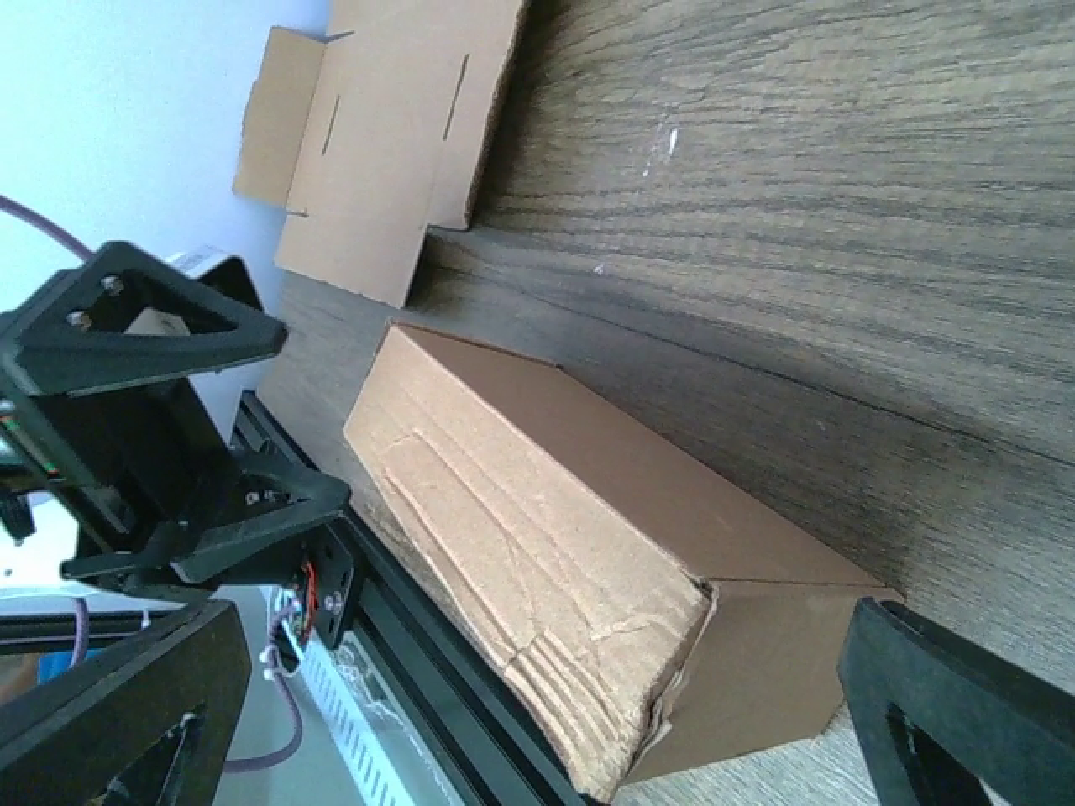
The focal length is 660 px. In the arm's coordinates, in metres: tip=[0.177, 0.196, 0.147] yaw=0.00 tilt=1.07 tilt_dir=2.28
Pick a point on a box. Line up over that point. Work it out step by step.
Box: pixel (662, 620)
Going straight down, the gripper lands at: (927, 622)
Offset right in the image ≈ -0.017 m
Offset up in the image ≈ 0.002 m
Image right, in the arm's axes = (cos(yaw), sin(yaw)) = (cos(0.00), sin(0.00)) = (1.000, 0.000)
Image up, in the arm's axes = (-sin(yaw), cos(yaw)) = (0.000, 1.000)
Move = offset right · image right + offset up · image up = -0.017 · (1.000, 0.000) + 0.002 · (0.000, 1.000) = (-0.017, 0.002) m
Goal = tip + move = (0.177, 0.196) + (-0.017, 0.002) = (0.160, 0.198) m
Distance to move = √((-0.017)² + 0.002²) = 0.017 m
Lined up before the move (within 0.02 m)? 0.017 < 0.02, so yes
